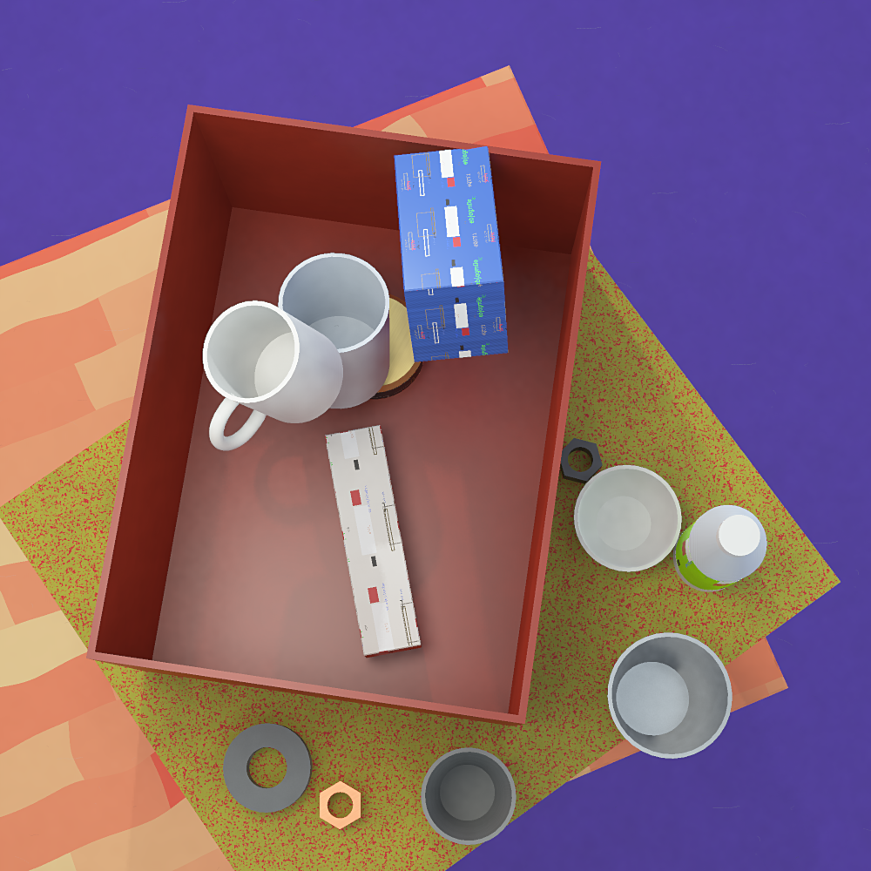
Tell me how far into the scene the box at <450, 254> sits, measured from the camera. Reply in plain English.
I'd say 1.13 m.
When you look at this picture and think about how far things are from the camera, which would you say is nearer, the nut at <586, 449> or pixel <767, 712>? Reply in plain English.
The nut at <586, 449> is closer to the camera.
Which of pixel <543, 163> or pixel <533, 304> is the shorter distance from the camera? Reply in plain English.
Closer: pixel <543, 163>
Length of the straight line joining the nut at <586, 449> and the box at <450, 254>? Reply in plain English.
0.28 m or so.
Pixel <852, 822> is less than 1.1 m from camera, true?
nope
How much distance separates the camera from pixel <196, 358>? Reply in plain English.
Somewhere near 1.34 m.
